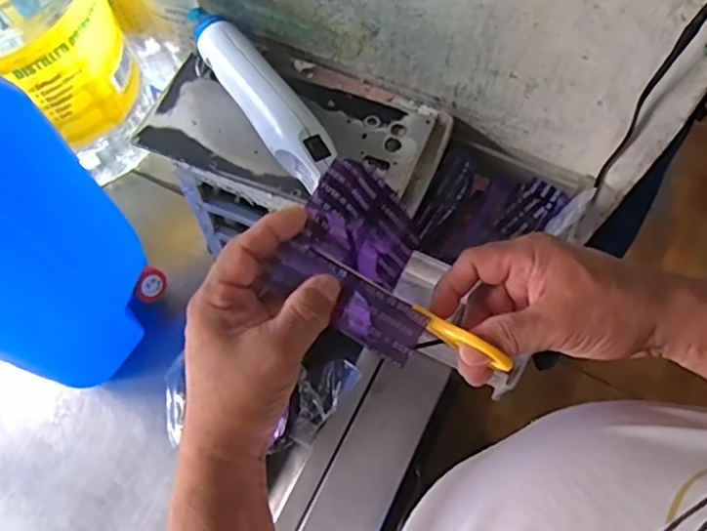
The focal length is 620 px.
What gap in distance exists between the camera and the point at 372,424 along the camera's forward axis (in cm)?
68.2

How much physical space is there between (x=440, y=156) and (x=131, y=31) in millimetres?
439

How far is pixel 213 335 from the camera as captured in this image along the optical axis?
1.073 feet

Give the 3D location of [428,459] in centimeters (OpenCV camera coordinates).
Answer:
(13.1, 34.0, 108.2)

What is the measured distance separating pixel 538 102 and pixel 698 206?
1.090 metres

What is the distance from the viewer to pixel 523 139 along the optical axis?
54.1cm

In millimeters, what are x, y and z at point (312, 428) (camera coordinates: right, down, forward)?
(-45, 179, 679)

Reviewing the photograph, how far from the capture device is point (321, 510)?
2.119 ft

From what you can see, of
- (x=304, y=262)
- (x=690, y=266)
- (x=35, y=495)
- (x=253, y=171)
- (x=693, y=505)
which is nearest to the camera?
(x=693, y=505)

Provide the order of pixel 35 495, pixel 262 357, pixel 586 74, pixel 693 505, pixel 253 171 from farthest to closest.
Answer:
pixel 35 495 → pixel 253 171 → pixel 586 74 → pixel 262 357 → pixel 693 505

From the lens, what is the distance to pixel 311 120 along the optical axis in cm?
49.2

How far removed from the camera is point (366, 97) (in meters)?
0.560

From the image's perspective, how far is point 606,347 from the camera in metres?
0.328

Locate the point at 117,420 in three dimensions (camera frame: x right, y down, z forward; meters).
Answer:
(-0.264, 0.173, 0.691)

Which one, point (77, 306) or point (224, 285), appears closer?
point (224, 285)

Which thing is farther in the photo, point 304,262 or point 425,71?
point 425,71

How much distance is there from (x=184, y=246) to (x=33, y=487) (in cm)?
31.5

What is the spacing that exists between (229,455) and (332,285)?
0.104m

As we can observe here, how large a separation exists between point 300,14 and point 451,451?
835 millimetres

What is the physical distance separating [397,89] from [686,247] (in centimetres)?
107.5

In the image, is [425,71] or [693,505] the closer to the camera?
[693,505]

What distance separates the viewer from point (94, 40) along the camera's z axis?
629 millimetres

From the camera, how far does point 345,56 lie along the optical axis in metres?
0.551
